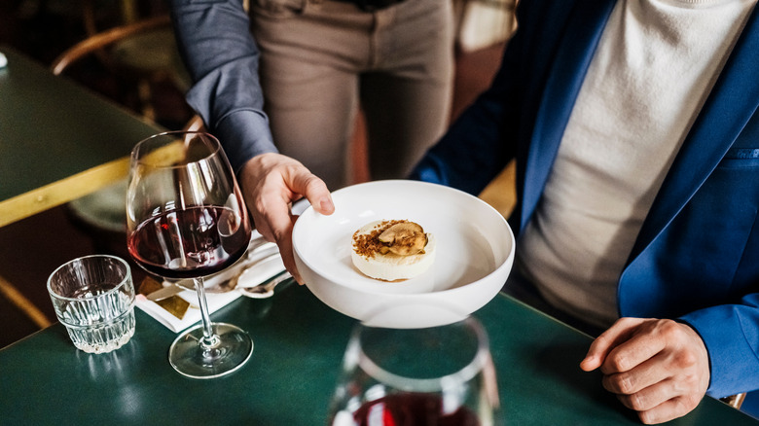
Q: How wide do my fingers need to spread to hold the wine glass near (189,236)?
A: Around 10.9 cm.
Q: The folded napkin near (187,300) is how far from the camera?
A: Around 95.9 cm.
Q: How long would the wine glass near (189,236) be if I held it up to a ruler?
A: Around 22.2 cm.
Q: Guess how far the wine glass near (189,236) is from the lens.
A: Around 87.1 cm.
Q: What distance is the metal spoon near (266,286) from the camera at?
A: Around 97.4 cm.
